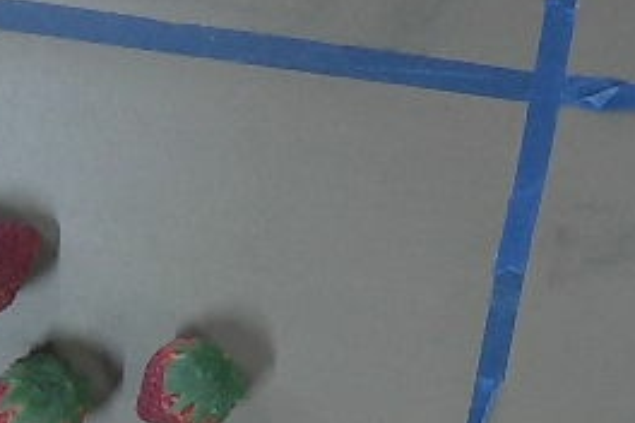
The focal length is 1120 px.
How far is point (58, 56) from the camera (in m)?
0.34
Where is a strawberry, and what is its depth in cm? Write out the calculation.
Pixel: (191, 383)
Opposite edges: (153, 422), (222, 352)
Apparent span = √((222 − 153)² + (422 − 352)²) = 98 px
True span ≈ 3.1 cm
Depth = focal length × true span ÷ apparent span = 1120 × 3.1 ÷ 98 = 35.4 cm
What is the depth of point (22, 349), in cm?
37.7
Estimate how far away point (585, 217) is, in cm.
36.5
